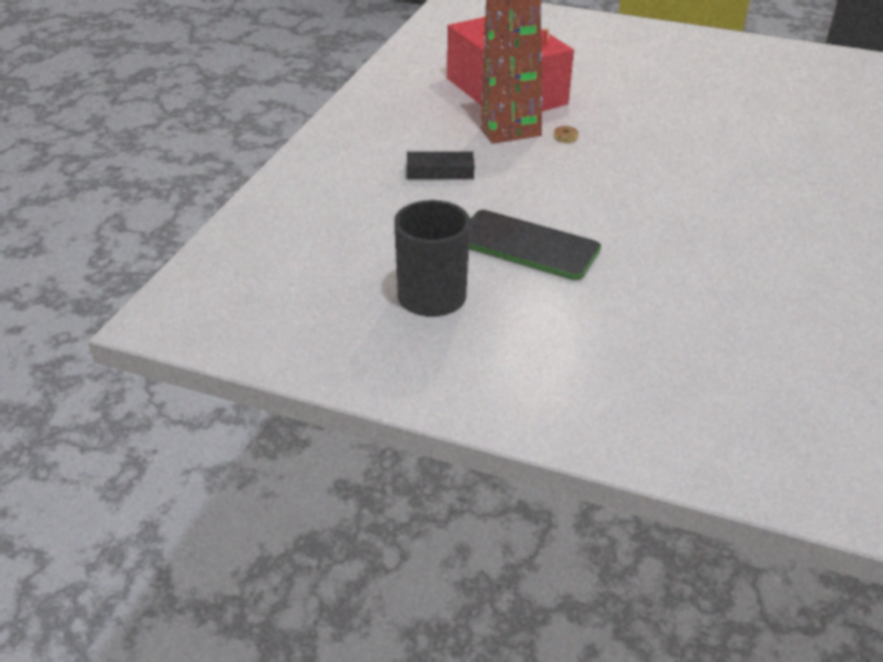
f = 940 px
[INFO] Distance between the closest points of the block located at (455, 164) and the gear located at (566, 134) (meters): 0.122
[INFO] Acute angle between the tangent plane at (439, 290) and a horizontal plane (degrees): 89
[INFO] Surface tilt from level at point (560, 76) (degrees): 90
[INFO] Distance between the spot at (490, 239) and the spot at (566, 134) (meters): 0.252
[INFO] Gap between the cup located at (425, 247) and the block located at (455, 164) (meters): 0.183
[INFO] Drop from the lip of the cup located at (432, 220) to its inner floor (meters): 0.082
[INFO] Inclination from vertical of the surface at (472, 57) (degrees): 0
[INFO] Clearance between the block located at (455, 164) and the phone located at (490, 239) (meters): 0.073
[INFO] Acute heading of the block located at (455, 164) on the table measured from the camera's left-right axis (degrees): 1
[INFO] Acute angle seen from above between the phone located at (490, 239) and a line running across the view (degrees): 27
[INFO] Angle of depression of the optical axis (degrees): 40
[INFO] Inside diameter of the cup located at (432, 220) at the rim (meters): 0.064
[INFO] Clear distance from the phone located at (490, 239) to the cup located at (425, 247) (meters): 0.051
